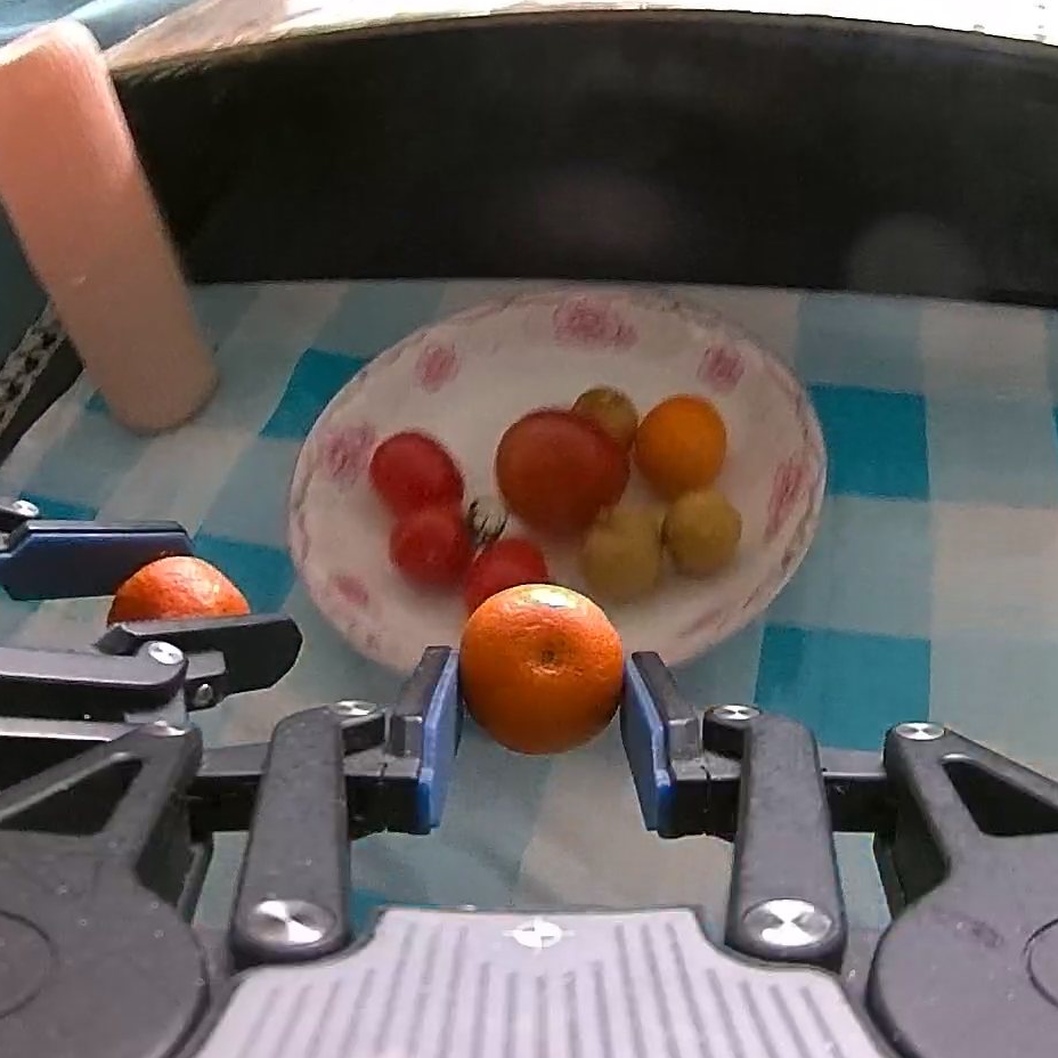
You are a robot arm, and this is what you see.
In the camera's view, which way would the tall peach-coloured cylinder @ (47, 116) need to slide to line up with the orange fruit @ (540, 657): left or right?
[A] left
[B] right
Answer: [B] right
Dragging both straight at the camera, does the orange fruit @ (540, 657) reach it after the tall peach-coloured cylinder @ (47, 116)?
[A] yes
[B] no
Answer: [B] no
If the tall peach-coloured cylinder @ (47, 116) is the target, which direction of camera turn would correct the aim, left or right?
[A] right
[B] left
Answer: [B] left
Suppose someone insists the orange fruit @ (540, 657) is not closer to the camera than the tall peach-coloured cylinder @ (47, 116). Are they wrong or right?
[A] right
[B] wrong
Answer: [B] wrong
